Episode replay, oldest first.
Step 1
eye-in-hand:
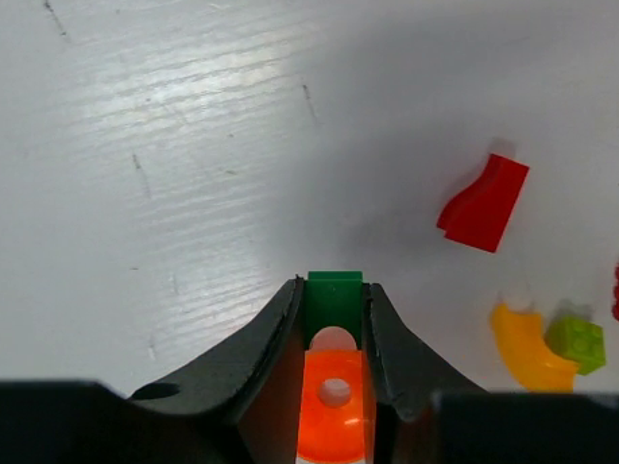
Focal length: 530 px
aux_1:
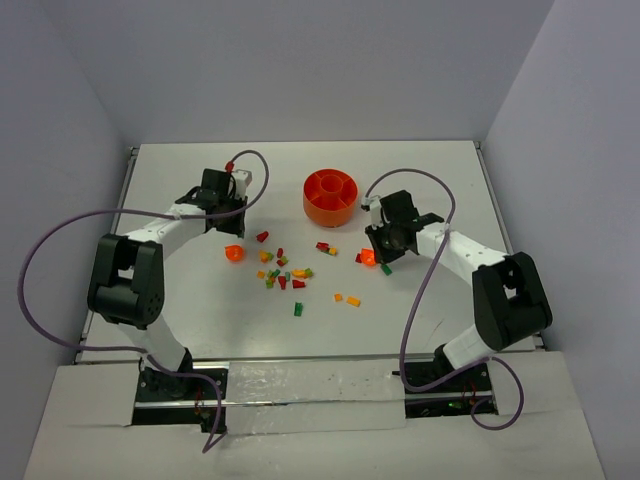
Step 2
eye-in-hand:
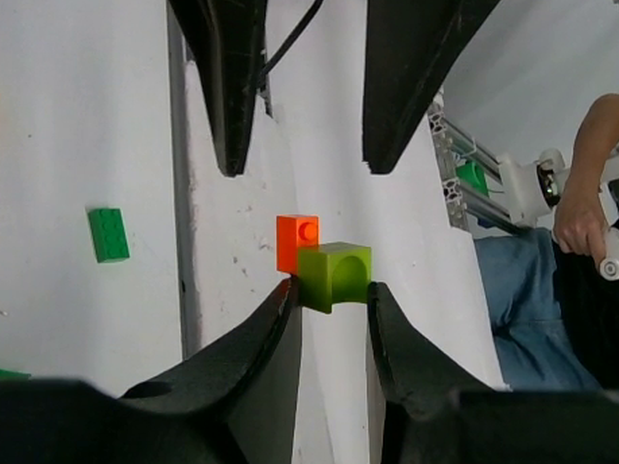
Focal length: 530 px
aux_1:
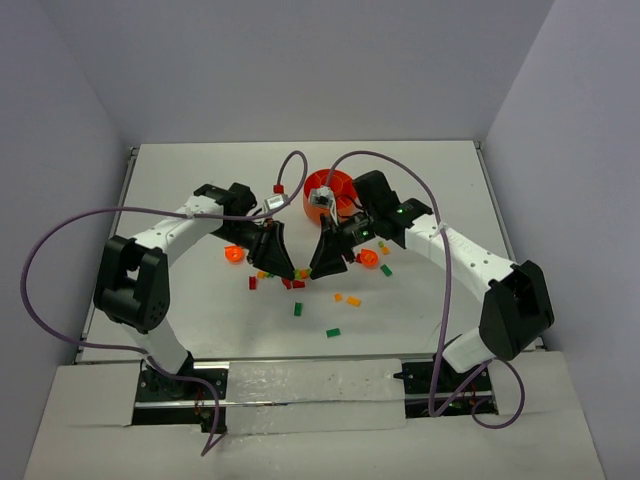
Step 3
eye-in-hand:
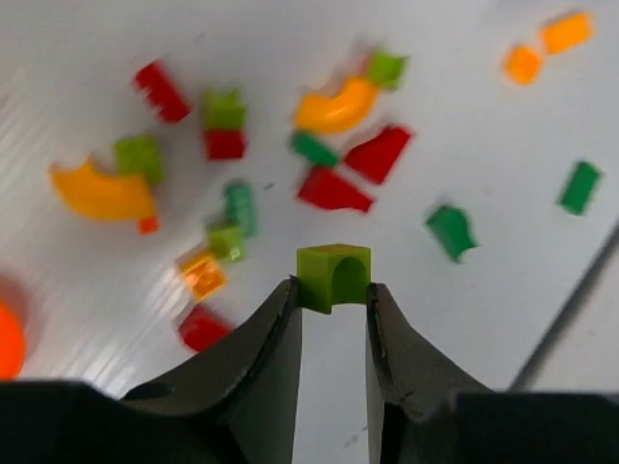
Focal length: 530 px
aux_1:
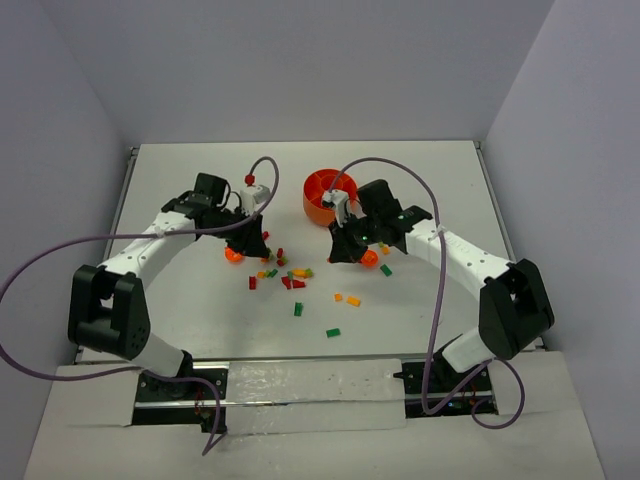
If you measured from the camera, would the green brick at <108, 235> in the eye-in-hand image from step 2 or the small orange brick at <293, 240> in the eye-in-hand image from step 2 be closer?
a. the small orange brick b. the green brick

a. the small orange brick

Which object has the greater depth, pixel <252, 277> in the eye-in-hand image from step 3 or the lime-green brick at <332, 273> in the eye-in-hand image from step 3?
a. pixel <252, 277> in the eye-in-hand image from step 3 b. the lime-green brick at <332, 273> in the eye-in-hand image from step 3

a. pixel <252, 277> in the eye-in-hand image from step 3

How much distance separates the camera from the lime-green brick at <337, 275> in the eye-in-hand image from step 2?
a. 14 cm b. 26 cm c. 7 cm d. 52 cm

a. 14 cm

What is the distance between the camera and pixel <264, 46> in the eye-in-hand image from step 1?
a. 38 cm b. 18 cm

b. 18 cm

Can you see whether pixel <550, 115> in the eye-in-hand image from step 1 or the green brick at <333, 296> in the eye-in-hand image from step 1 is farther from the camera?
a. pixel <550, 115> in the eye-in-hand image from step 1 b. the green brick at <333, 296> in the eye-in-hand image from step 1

a. pixel <550, 115> in the eye-in-hand image from step 1

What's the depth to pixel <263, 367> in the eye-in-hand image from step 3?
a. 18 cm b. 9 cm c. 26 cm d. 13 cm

b. 9 cm

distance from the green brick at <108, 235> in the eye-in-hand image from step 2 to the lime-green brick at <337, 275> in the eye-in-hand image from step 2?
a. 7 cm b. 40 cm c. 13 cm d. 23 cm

d. 23 cm

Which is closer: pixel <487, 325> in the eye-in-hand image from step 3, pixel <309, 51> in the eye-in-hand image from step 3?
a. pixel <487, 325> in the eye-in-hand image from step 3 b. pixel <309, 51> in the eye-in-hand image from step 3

b. pixel <309, 51> in the eye-in-hand image from step 3

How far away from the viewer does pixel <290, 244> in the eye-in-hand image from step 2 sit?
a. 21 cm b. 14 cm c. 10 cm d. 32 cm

b. 14 cm

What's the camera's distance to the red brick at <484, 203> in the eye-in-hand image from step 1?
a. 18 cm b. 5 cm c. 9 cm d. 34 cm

a. 18 cm

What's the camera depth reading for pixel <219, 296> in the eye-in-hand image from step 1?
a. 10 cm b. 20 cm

b. 20 cm

